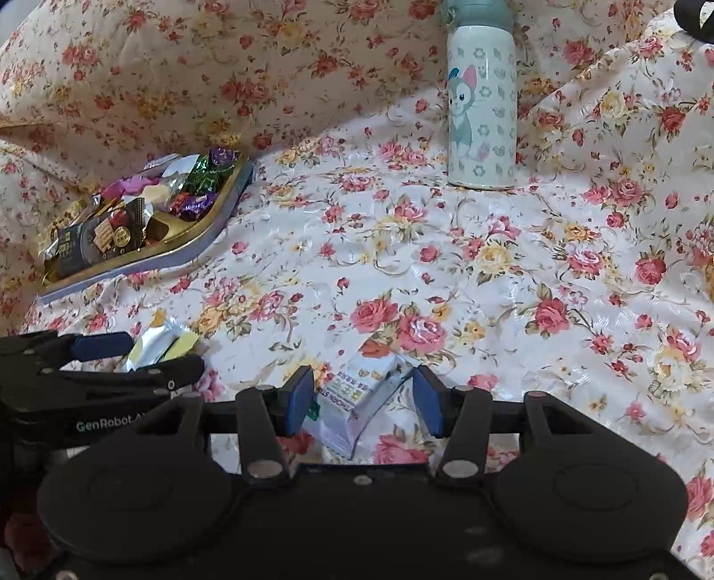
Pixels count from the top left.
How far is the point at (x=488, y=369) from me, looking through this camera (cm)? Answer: approximately 16.3 centimeters
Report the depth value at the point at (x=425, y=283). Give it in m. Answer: approximately 0.212 meters
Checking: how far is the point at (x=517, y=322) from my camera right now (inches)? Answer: approximately 7.0 inches
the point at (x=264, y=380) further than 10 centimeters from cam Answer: yes
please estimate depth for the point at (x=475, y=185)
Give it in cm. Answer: approximately 27.1 centimeters
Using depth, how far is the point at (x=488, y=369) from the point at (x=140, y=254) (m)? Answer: approximately 0.284 meters
